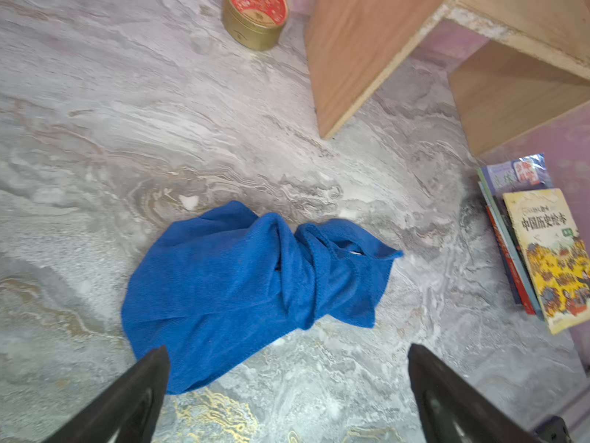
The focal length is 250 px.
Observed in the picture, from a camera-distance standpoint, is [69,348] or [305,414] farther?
[305,414]

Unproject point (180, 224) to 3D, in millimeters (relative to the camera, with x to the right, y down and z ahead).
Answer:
(-129, 3, 275)

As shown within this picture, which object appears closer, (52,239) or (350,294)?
(52,239)

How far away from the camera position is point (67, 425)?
6.0cm

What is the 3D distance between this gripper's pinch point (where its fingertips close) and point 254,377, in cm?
22.0

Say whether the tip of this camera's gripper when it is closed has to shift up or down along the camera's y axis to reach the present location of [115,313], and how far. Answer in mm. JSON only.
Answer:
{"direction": "down", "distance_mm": 36}

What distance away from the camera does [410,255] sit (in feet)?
1.36

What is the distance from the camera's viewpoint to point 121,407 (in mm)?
69

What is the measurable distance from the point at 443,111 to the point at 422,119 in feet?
0.27

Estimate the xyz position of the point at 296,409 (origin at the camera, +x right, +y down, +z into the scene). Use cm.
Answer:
(0.1, 20.1, 28.7)

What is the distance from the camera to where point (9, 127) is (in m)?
0.24

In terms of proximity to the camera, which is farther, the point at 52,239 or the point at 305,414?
the point at 305,414

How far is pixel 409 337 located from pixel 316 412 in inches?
6.71

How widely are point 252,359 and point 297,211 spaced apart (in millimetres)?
181

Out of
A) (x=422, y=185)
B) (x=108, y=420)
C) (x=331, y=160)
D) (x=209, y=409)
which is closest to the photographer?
(x=108, y=420)

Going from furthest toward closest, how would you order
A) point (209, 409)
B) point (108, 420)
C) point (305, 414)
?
1. point (305, 414)
2. point (209, 409)
3. point (108, 420)

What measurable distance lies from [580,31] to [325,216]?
1.319ft

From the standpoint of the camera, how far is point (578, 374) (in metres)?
0.51

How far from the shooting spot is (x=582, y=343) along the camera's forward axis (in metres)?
0.55

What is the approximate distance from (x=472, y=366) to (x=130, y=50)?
0.66 m

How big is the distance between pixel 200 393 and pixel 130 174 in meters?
0.23

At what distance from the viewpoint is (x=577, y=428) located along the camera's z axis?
46.7cm

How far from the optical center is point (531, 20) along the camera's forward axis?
27.3 centimetres

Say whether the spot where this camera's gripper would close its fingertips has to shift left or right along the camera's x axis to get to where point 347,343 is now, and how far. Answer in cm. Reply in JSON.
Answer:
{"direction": "right", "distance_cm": 7.2}

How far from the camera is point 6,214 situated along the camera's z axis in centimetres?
22.4

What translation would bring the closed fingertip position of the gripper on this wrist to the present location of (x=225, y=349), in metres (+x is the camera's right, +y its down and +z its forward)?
(-0.072, 0.078, 0.167)

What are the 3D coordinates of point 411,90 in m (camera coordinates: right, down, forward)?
(0.247, -0.261, 0.530)
